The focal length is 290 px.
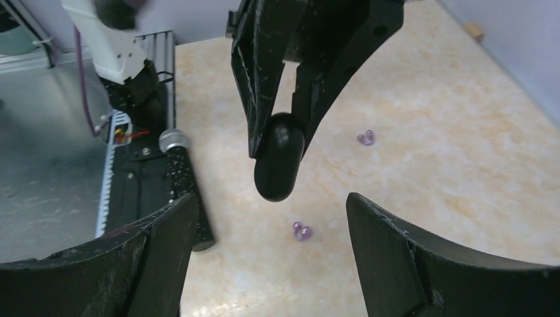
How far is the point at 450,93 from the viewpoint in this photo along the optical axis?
58.3 cm

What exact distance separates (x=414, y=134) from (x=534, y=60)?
1.000 feet

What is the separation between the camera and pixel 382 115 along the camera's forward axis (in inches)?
22.20

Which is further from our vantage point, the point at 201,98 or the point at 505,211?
the point at 201,98

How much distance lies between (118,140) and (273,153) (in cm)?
49.3

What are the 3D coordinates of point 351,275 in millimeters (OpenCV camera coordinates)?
(103, 167, 412)

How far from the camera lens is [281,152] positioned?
18.9 cm

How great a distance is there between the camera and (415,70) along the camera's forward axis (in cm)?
62.5

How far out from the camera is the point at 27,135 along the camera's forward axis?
588 millimetres

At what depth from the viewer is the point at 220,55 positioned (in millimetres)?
696

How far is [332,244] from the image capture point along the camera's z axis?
438 mm

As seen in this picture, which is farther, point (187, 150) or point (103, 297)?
point (187, 150)

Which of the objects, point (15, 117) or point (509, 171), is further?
point (15, 117)

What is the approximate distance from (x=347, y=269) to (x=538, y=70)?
559 millimetres

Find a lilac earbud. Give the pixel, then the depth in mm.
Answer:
[302,230], 449 mm

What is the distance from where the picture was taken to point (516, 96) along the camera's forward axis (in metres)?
0.568

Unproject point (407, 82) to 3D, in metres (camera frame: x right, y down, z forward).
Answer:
(0.271, -0.166, 0.607)

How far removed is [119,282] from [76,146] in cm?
61.7
